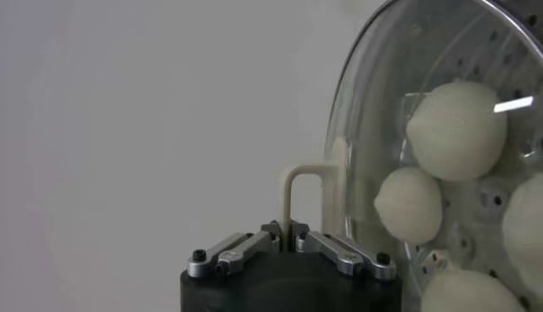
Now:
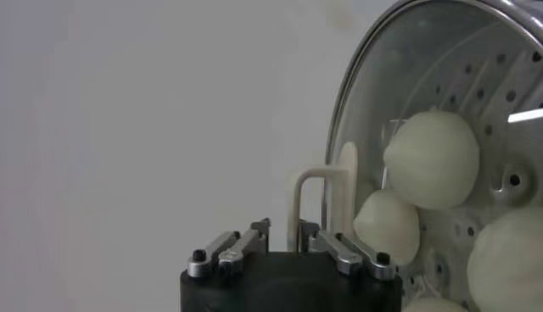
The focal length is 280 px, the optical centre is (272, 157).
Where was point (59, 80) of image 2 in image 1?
[73, 76]
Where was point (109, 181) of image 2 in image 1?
[123, 175]
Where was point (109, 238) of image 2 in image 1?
[124, 231]
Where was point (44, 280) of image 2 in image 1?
[63, 272]
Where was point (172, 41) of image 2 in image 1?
[183, 35]
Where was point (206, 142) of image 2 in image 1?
[218, 134]
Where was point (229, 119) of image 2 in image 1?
[240, 110]
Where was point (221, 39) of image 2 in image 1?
[231, 31]
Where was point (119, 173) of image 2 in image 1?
[133, 166]
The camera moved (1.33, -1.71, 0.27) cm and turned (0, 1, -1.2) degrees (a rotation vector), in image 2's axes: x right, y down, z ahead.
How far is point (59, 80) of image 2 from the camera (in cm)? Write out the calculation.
Match in image 1: (73, 76)
Lens distortion: small
Without the rotation = (73, 76) rotated by (0, -1, 1.2) degrees = (67, 71)
Disparity in y = 71 − 80 = -9 px, too small to triangulate
Estimated depth ≈ 49.0 cm
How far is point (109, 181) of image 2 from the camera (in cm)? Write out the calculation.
Match in image 1: (123, 175)
Lens distortion: small
Without the rotation = (123, 175) rotated by (0, -1, 1.2) degrees = (116, 172)
Disparity in y = 172 − 181 = -9 px, too small to triangulate
Estimated depth ≈ 49.6 cm
